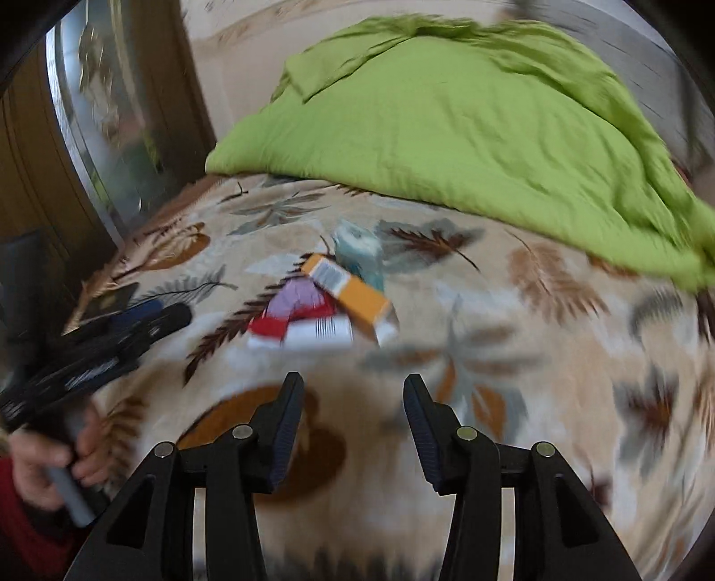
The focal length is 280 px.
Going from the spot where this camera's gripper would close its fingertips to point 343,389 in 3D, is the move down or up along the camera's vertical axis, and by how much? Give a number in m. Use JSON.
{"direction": "down", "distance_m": 0.031}

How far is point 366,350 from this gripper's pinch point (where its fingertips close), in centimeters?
11.8

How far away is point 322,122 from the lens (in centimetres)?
43.0

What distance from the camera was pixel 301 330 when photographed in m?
0.232

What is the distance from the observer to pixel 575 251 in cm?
29.9

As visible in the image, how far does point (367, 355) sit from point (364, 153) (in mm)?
351

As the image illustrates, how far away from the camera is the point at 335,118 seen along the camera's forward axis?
1.378 feet

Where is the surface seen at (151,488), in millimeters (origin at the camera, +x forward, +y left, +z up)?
(50, 59, -52)

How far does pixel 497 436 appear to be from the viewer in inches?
6.85

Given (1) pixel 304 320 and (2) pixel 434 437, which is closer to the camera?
(2) pixel 434 437

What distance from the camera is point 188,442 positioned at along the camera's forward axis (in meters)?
0.190

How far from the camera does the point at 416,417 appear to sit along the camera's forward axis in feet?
0.318

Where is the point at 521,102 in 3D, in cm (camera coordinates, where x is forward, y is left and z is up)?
(32.2, -30.9, 37.8)

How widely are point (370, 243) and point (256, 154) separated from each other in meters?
0.440

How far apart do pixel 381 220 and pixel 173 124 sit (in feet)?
3.165

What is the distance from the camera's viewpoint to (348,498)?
0.524 ft

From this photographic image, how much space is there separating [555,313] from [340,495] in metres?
0.270

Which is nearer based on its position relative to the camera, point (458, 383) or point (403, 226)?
point (458, 383)

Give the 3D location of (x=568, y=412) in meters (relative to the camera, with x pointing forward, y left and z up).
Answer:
(0.168, -0.185, -0.089)

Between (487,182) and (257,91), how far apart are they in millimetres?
947

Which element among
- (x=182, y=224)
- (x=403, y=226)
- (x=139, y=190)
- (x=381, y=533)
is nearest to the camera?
(x=381, y=533)

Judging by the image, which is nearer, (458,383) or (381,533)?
(381,533)

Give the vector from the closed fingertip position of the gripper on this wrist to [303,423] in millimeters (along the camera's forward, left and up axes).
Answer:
(75, 41, -55)

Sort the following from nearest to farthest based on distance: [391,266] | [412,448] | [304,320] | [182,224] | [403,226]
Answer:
[412,448] < [304,320] < [391,266] < [403,226] < [182,224]

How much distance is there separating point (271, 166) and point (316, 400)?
0.481 metres

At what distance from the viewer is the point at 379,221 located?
1.256 feet

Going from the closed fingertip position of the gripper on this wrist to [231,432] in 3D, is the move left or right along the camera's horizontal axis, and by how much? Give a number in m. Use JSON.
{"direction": "left", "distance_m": 0.040}
